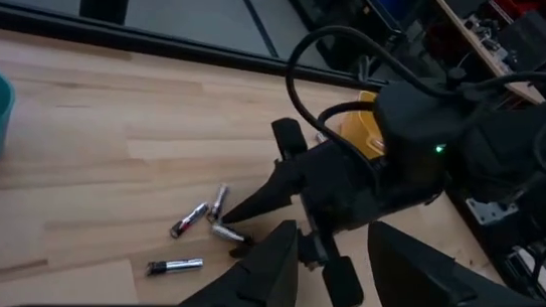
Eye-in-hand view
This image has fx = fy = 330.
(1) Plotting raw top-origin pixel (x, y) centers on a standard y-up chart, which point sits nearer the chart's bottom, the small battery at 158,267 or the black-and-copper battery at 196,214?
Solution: the black-and-copper battery
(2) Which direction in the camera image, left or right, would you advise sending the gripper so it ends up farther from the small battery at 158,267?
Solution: right
